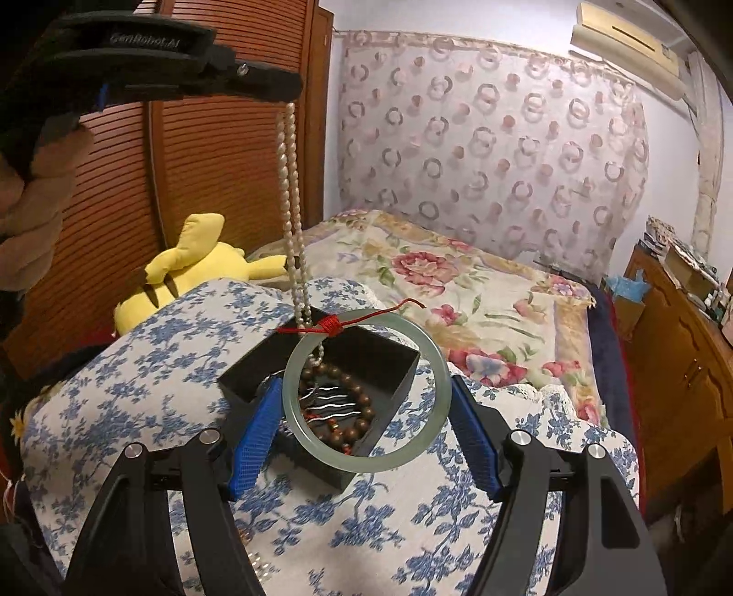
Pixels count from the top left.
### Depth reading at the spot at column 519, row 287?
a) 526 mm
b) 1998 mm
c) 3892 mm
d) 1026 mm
d

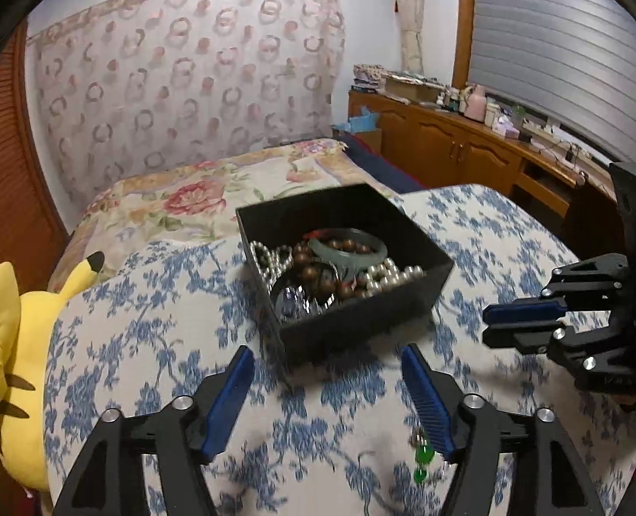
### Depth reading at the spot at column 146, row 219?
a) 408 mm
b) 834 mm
b

